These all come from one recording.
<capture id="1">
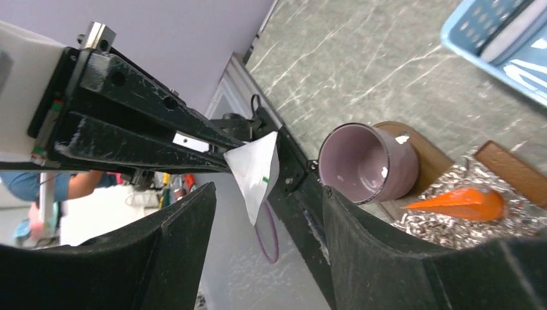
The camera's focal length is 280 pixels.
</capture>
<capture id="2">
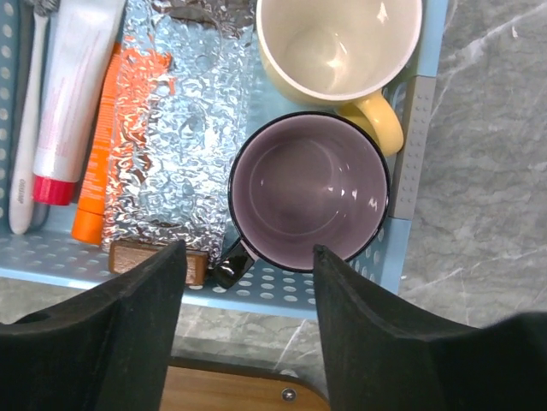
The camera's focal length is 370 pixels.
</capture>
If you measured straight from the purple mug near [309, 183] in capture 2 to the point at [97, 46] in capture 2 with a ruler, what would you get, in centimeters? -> 18 cm or so.
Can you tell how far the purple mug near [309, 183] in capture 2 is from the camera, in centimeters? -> 25 cm.
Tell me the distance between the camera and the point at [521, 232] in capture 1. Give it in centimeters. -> About 22 cm.
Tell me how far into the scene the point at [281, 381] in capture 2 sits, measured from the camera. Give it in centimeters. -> Its depth is about 28 cm.
